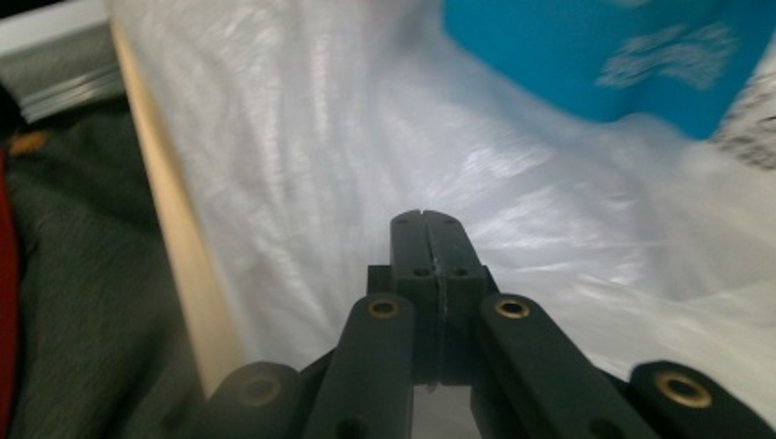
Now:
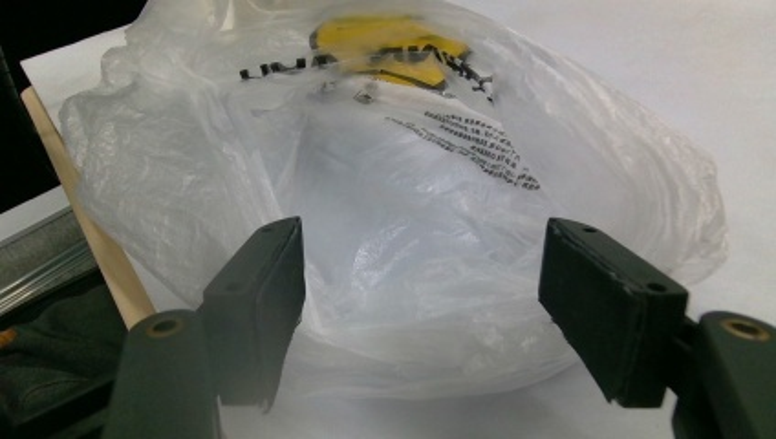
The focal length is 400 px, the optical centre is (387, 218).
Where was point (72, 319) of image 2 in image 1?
[105, 141]
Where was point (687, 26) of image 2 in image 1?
out of view
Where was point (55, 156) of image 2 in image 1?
out of view
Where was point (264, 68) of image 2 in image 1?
out of view
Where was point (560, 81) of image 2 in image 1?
out of view
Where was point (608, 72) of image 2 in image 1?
out of view
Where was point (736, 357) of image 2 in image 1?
on the gripper
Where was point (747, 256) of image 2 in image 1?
out of view
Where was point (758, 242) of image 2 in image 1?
out of view
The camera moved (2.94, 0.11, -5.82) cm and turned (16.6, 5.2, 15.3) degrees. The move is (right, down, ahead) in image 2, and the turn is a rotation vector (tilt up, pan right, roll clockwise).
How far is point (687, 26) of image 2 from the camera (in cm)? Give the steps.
Match in image 1: out of view, so can't triangulate
Estimated depth: about 30.6 cm
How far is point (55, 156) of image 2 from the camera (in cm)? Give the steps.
Match in image 1: out of view, so can't triangulate
Estimated depth: about 32.5 cm
